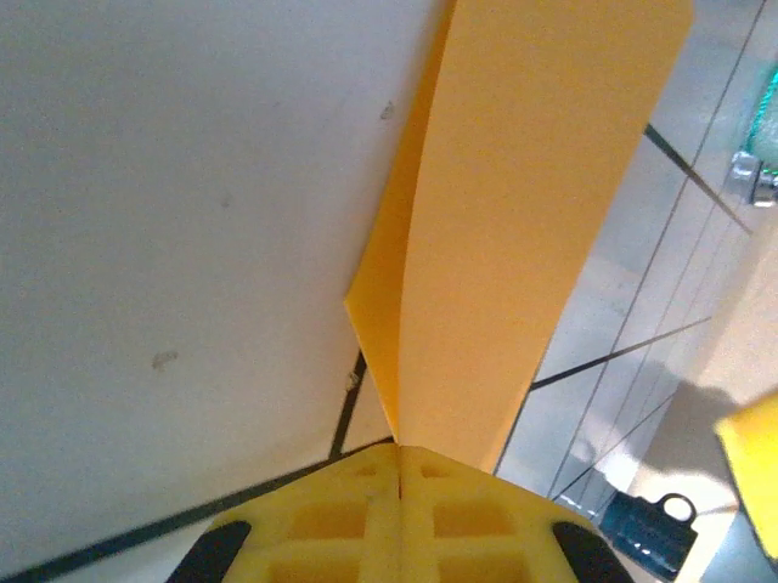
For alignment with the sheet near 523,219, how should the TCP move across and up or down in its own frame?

Right by 3.3 centimetres, up by 3.5 centimetres

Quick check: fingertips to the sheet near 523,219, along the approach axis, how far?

Roughly 5.1 centimetres

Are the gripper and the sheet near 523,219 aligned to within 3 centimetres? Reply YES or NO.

NO

